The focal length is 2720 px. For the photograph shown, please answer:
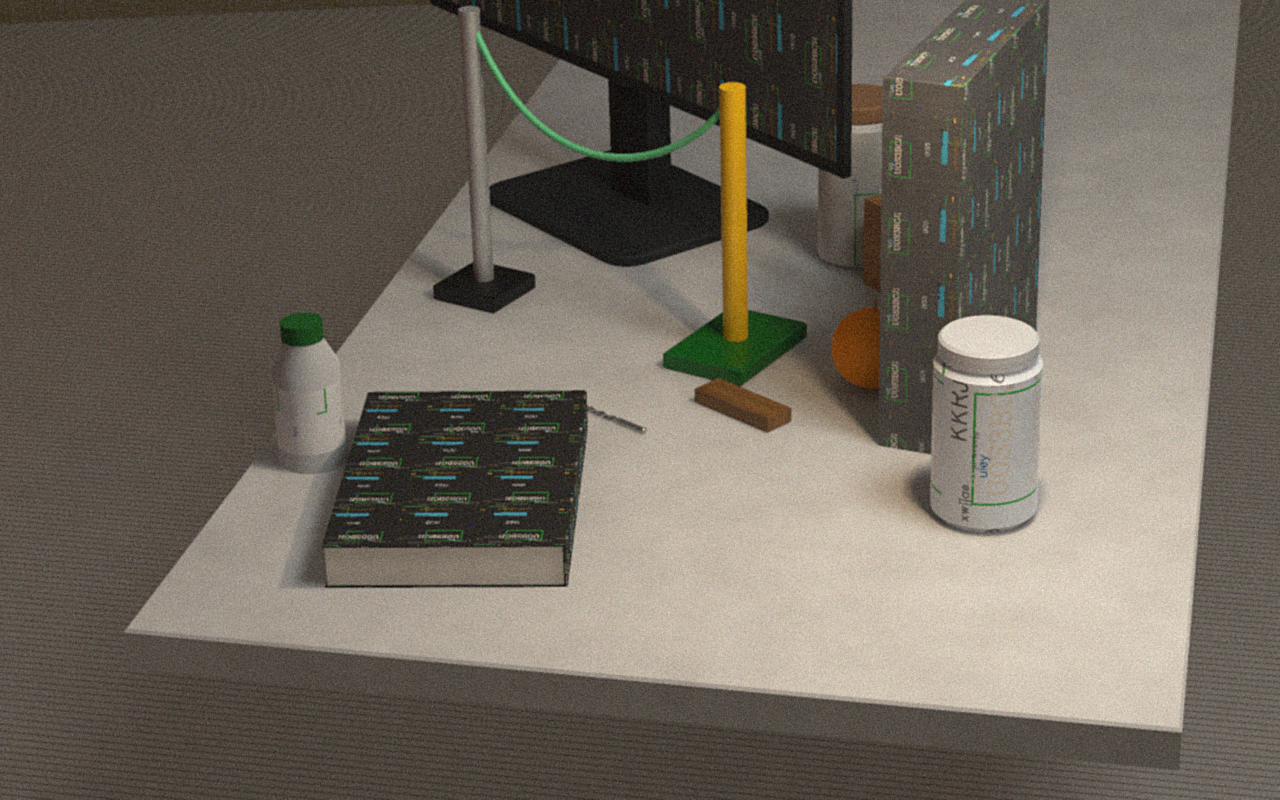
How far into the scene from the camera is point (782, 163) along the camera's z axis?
8.075 feet

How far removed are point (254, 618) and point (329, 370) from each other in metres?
0.23

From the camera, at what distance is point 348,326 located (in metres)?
3.65

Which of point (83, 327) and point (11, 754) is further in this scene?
point (83, 327)

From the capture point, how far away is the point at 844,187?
2199 millimetres

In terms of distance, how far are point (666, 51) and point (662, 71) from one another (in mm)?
20

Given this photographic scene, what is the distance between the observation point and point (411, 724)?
275.9cm

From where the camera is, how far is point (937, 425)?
1811 mm

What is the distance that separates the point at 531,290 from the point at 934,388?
0.51m

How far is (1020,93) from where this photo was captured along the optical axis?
76.38 inches

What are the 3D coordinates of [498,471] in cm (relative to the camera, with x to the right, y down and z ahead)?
(-9.7, 4.9, 186.0)

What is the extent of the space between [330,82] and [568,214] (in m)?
2.30

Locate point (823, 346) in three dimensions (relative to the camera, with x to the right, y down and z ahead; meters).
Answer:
(0.142, -0.041, 2.103)

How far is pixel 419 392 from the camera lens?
1.98 meters

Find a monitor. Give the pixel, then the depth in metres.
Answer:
(684, 75), 2.232 metres

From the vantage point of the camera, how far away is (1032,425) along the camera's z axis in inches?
70.85

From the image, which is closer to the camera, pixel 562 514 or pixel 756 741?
pixel 562 514

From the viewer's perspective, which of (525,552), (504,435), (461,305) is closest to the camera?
(525,552)
